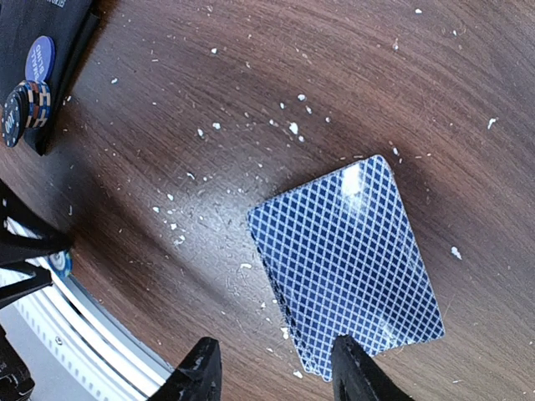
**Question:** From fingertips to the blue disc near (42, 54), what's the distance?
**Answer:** Estimated at 26.5 cm.

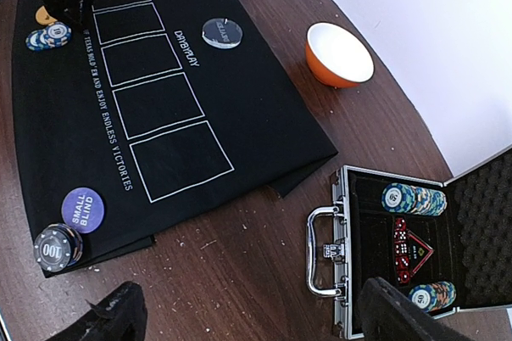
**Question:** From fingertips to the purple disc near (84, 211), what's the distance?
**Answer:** Estimated at 22.5 cm.

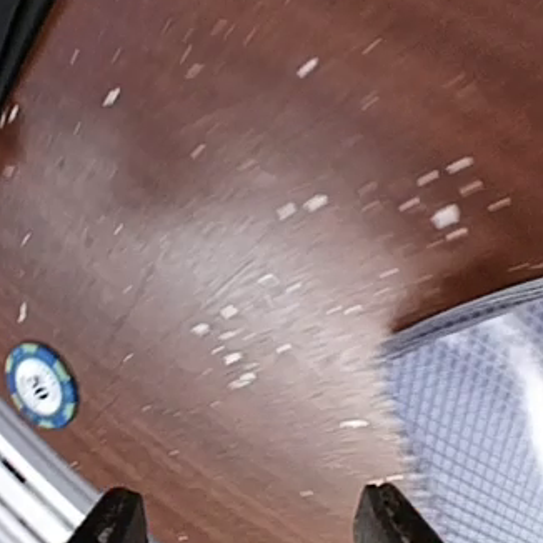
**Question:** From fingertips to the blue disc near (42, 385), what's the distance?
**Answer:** Estimated at 16.5 cm.

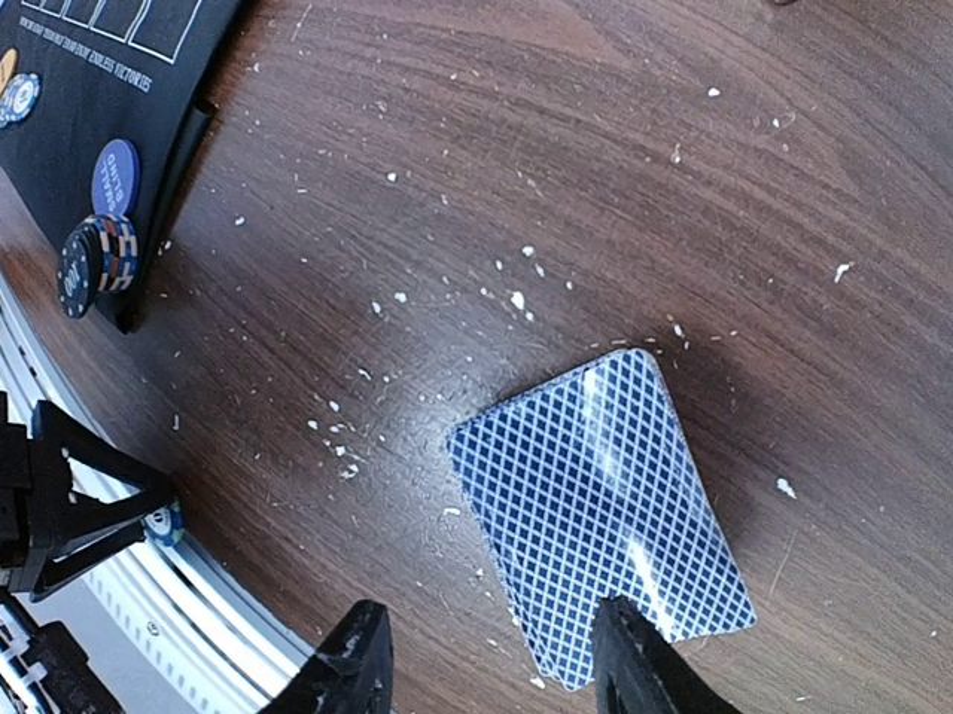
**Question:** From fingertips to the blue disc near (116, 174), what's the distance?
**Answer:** Estimated at 26.5 cm.

